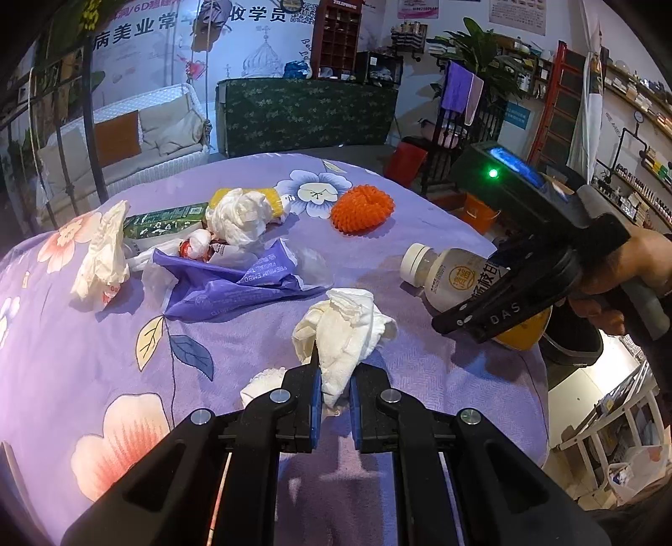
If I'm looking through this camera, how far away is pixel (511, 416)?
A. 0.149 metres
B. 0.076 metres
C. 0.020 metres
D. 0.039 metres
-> A
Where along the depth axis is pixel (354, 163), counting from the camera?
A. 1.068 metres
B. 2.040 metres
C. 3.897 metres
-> B
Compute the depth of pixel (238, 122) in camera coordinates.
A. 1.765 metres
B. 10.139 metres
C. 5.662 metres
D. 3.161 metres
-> A
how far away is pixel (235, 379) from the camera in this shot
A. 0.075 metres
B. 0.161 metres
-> B
